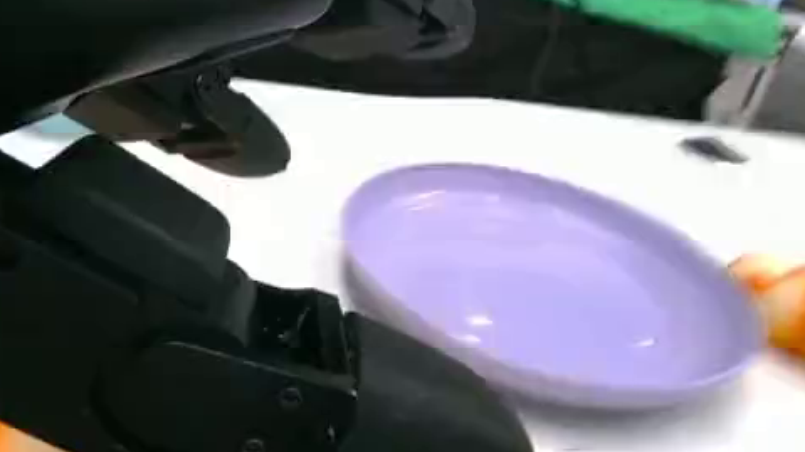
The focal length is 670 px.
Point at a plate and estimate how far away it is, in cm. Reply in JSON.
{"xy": [575, 299], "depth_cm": 33.4}
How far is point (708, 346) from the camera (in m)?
0.296
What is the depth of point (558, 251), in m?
0.369
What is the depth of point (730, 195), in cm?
51.8
